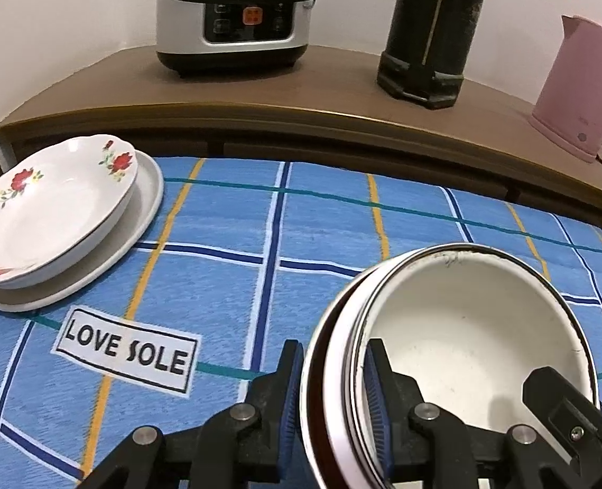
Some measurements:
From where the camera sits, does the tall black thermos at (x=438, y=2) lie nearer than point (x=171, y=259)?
No
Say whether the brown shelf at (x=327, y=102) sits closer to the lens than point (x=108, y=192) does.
No
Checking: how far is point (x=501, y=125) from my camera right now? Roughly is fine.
371 mm
